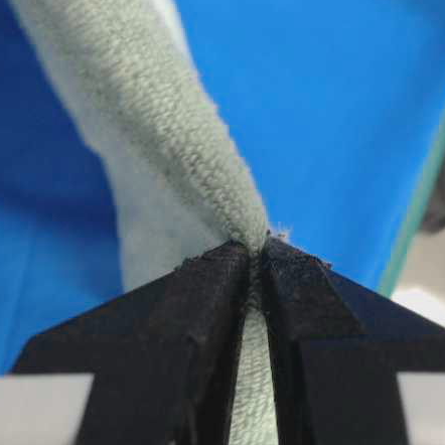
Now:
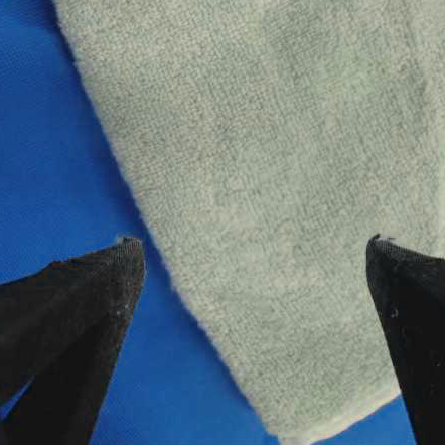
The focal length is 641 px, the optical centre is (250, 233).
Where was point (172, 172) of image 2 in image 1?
out of view
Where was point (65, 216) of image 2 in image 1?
out of view
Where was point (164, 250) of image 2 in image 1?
out of view
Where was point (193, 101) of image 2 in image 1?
out of view
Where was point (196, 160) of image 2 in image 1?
out of view
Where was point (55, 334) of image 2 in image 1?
on the gripper
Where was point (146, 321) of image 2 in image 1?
out of view
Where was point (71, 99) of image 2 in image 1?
out of view
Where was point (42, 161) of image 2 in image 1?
out of view
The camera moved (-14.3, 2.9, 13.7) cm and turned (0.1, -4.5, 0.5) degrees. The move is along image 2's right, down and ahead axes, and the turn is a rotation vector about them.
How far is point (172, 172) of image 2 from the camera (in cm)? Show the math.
Same point in image 1: out of view, so can't triangulate
Depth by eye ≈ 24.5 cm
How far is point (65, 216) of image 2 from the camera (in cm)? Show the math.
Same point in image 1: out of view, so can't triangulate
Depth by eye ≈ 25.7 cm
